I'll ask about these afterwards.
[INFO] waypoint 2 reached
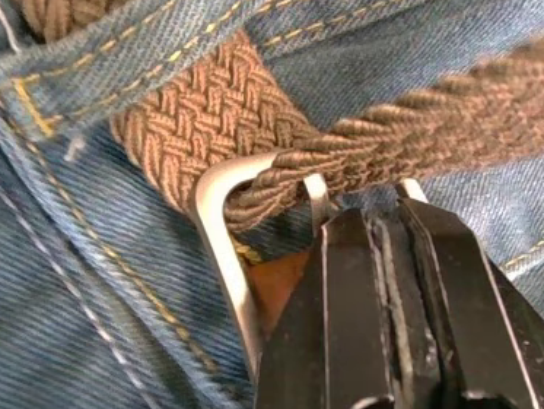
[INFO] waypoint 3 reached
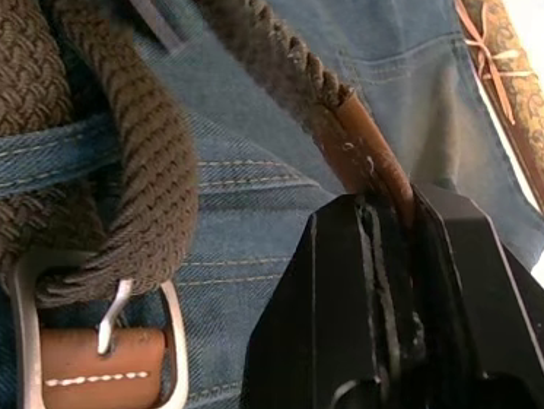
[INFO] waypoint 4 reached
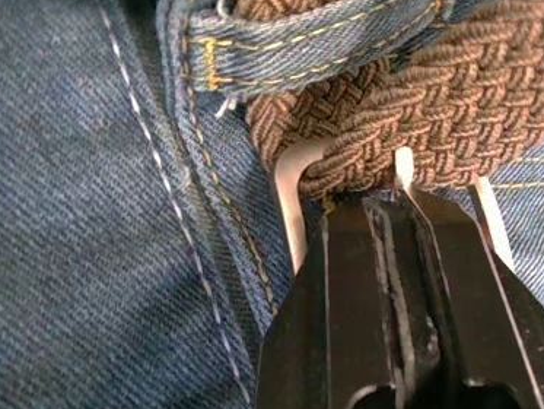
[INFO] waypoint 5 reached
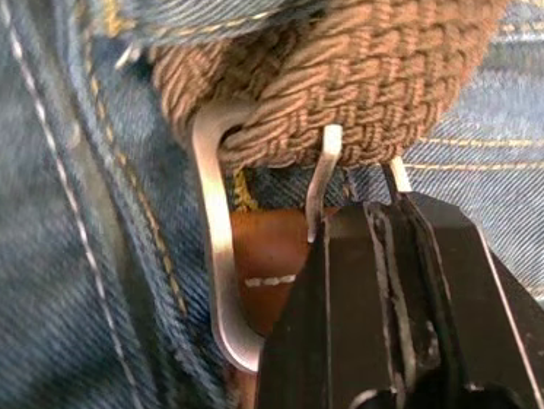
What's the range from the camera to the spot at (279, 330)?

6.5 centimeters

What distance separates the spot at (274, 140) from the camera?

9.5 centimeters

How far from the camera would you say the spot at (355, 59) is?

8.6 centimeters

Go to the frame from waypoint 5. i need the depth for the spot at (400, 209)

8.8 centimeters

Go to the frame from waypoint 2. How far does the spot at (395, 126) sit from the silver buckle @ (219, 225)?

3.1 centimeters

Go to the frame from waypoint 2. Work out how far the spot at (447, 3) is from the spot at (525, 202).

4.7 centimeters

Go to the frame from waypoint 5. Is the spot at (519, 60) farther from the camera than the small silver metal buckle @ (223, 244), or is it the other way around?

The spot at (519, 60)

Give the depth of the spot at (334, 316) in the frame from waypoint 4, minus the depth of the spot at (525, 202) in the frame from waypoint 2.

-5.8 centimeters

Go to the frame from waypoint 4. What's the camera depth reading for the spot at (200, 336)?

9.1 centimeters

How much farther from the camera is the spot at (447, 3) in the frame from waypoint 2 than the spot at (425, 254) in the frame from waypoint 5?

5.0 centimeters

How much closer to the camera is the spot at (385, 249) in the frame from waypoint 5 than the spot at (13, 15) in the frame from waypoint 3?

5.0 centimeters

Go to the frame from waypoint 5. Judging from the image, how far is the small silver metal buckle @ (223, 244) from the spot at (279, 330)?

2.9 centimeters

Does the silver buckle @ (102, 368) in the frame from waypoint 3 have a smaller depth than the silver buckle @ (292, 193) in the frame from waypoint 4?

Nope

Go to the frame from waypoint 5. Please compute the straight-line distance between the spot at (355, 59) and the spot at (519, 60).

8.0 centimeters

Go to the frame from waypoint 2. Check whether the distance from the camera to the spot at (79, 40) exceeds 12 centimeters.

Nope

